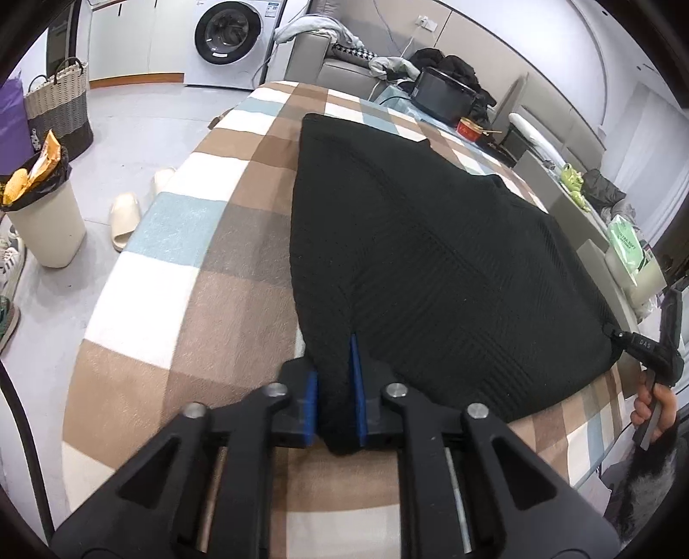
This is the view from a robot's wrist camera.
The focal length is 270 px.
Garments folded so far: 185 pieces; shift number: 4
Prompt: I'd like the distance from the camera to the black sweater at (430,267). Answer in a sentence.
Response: The camera depth at the black sweater at (430,267) is 17.6 centimeters.

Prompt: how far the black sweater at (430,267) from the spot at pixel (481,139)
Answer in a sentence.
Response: The black sweater at (430,267) and the spot at pixel (481,139) sit about 106.8 centimeters from each other.

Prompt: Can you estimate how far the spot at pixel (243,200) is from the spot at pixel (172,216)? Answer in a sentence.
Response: The spot at pixel (243,200) lies at a distance from the spot at pixel (172,216) of about 5.8 centimeters.

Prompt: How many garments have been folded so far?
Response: 185 pieces

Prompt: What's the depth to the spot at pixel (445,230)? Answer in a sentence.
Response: Seen from the camera, the spot at pixel (445,230) lies at a depth of 20.4 centimeters.

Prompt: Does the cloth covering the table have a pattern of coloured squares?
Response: Yes, it does

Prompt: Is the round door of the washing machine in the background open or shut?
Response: Shut

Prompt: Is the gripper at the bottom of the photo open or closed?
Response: The gripper is mostly closed, with fabric between its jaws.

